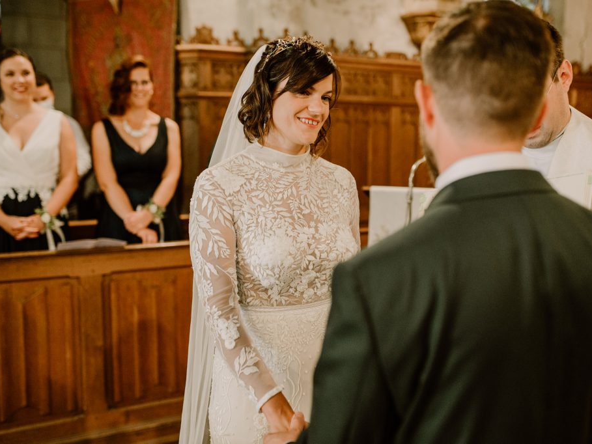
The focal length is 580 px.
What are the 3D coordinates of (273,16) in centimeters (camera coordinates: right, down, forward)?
(-26, -240, 683)

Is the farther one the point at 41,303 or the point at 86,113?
the point at 86,113

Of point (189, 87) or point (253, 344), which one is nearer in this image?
point (253, 344)

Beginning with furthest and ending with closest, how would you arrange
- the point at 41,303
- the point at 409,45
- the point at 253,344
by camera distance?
the point at 409,45 > the point at 41,303 > the point at 253,344

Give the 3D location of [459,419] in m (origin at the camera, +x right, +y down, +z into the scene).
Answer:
(0.24, 0.29, 0.85)

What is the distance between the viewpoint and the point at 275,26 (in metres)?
6.84

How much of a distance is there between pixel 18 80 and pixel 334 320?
13.6 feet

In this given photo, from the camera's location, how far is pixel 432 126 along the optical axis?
93 cm

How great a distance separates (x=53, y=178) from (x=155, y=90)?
7.57 ft

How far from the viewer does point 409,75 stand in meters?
7.05

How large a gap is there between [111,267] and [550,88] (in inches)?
105

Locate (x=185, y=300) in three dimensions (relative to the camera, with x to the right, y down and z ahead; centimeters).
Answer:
(-72, 51, 381)

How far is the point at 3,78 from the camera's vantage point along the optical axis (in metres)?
4.29

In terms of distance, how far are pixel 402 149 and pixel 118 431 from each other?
4.82 meters

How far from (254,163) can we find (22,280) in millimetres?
2013

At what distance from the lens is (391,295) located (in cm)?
84

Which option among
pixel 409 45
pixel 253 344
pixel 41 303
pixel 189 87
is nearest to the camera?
pixel 253 344

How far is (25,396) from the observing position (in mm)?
3402

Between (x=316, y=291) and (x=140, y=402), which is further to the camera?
(x=140, y=402)

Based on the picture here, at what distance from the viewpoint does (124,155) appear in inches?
185

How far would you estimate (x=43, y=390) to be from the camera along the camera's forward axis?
3.44 metres

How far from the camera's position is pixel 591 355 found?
887mm

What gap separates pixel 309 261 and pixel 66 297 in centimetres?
205
